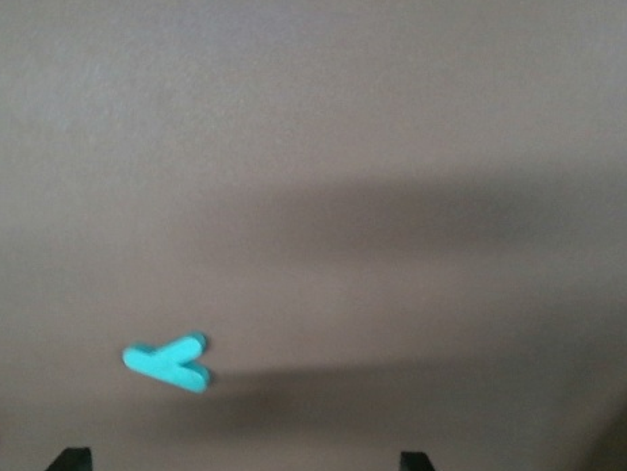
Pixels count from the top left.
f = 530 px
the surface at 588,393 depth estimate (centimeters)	21.8
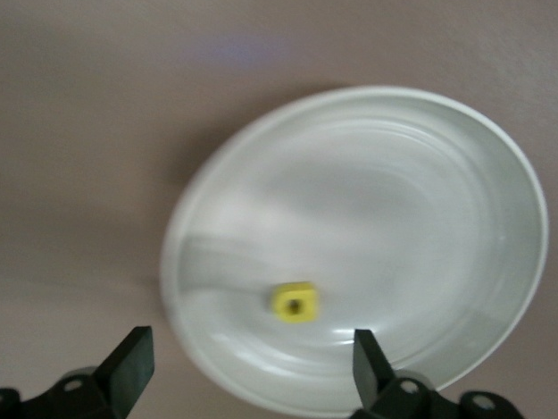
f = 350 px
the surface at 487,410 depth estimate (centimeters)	9.2
